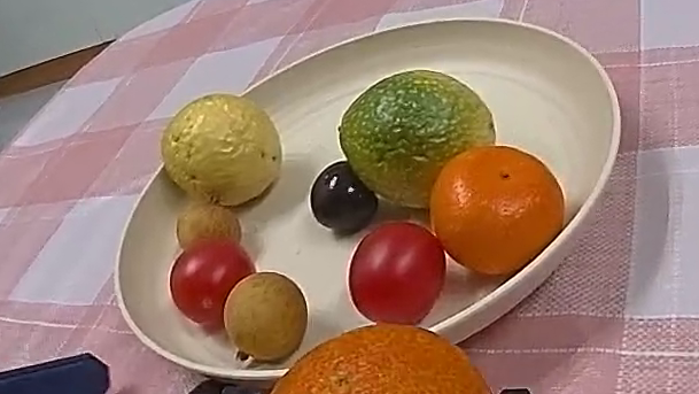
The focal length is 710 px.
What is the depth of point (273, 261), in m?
0.265
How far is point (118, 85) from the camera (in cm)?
49.3
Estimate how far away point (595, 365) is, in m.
0.185
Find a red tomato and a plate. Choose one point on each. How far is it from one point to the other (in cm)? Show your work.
Red tomato: at (396, 271), depth: about 20.4 cm
Plate: at (549, 95), depth: about 27.1 cm
Difference across the image: about 9.2 cm
Depth difference = 27.1 - 20.4 = 6.7 cm
Straight-line distance = sqrt(difference across the image^2 + depth difference^2) = sqrt(9.2^2 + 6.7^2) = 11.4 cm
